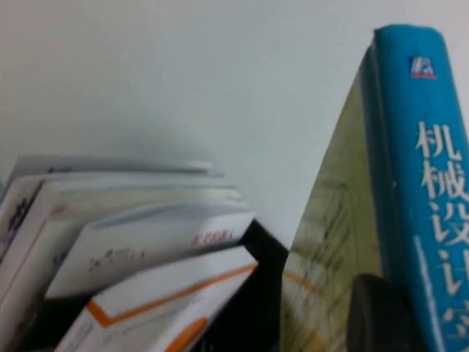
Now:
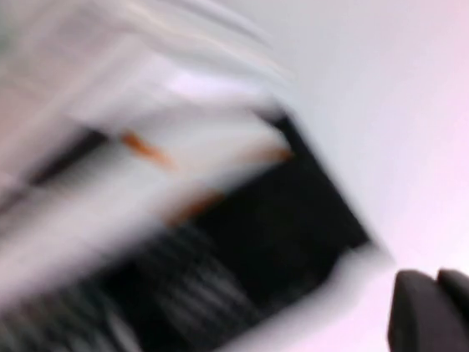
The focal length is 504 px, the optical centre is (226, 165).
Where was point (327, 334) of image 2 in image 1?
out of view
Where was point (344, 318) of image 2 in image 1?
out of view
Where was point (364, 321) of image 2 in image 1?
out of view
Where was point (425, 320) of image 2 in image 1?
on the gripper
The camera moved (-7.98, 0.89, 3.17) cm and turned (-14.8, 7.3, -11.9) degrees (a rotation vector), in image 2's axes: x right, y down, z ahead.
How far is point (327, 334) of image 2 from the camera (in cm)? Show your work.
Same point in image 1: out of view, so can't triangulate
Depth by eye: about 45.9 cm
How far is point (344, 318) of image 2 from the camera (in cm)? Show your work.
Same point in image 1: out of view, so can't triangulate
Depth by eye: about 45.2 cm
